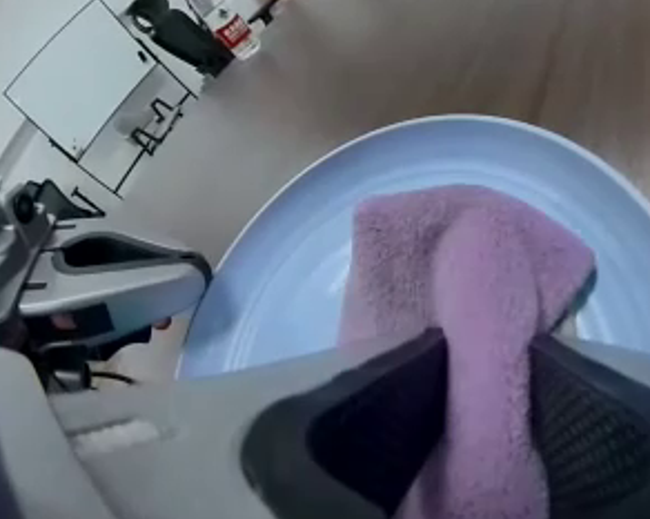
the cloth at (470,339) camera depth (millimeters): 99
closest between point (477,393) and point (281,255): point (477,393)
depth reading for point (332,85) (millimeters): 343
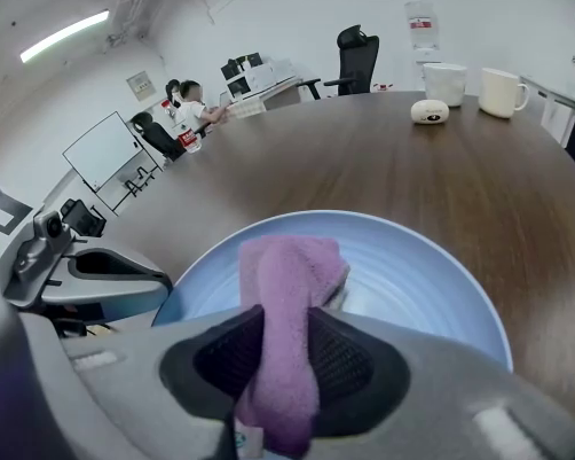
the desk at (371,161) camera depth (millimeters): 222
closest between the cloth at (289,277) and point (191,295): cloth at (289,277)
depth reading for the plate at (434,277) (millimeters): 95
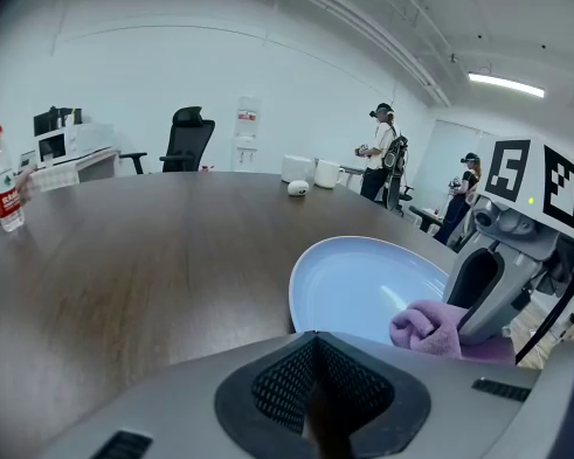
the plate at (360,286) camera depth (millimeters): 206
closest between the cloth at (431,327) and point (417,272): cloth at (431,327)
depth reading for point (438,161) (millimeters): 3406
